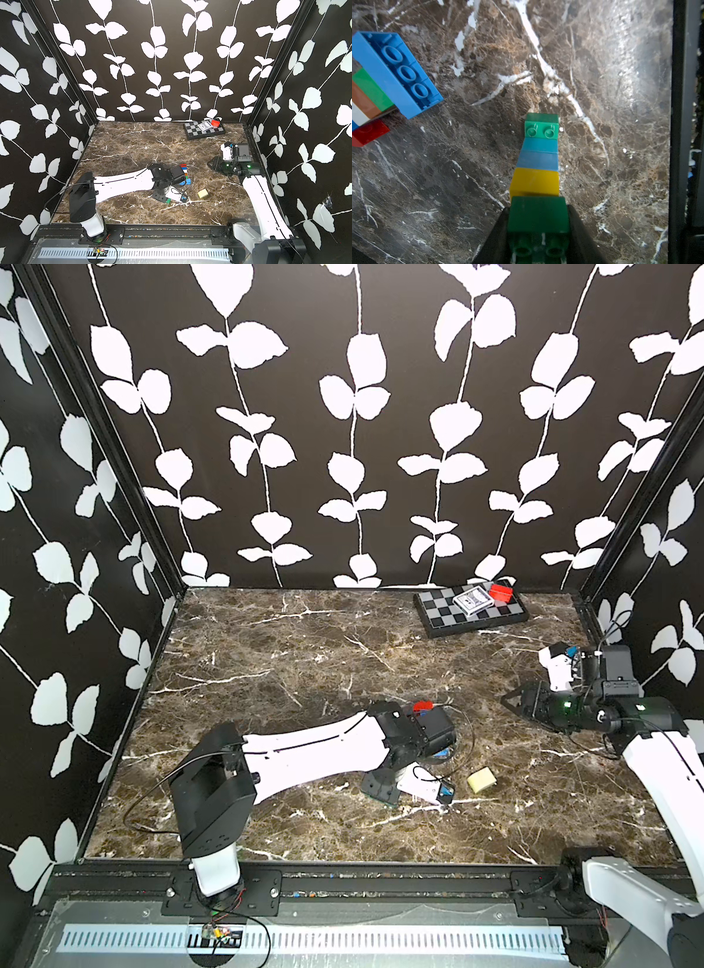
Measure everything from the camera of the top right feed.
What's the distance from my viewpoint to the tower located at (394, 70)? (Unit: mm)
127 mm
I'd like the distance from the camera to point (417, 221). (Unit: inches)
11.7 in
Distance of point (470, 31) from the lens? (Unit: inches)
4.9 in
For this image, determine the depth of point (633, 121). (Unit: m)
0.138 m
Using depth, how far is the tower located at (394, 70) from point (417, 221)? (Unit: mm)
287 mm
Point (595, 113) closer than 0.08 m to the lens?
no
